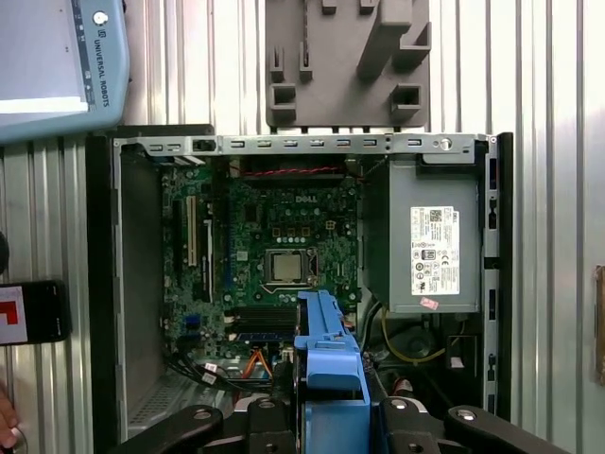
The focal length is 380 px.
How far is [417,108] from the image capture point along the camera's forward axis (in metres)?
0.435

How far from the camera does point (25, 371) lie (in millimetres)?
491

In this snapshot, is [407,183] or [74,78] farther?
[74,78]

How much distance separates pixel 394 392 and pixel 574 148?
0.387 metres

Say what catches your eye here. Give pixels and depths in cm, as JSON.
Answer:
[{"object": "phone", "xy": [29, 313], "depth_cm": 47.4}, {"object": "disk", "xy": [326, 364], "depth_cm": 13.3}, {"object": "grey power supply box", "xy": [420, 246], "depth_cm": 32.8}]

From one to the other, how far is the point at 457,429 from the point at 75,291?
0.512 meters

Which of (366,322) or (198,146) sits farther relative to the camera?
(366,322)

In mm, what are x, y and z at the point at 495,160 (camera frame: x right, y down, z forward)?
(165, -61, 316)

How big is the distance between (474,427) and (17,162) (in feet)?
1.911

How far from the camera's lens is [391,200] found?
327 millimetres

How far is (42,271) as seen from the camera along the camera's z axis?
19.14 inches

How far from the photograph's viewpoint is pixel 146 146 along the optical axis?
309 mm

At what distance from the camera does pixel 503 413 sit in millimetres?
319

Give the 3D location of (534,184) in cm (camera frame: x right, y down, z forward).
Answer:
(30.4, -6.2, 48.3)

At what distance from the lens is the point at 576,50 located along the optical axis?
1.571 ft

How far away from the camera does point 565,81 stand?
0.479 meters

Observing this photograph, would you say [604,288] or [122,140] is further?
[604,288]

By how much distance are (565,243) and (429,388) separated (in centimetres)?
26.5
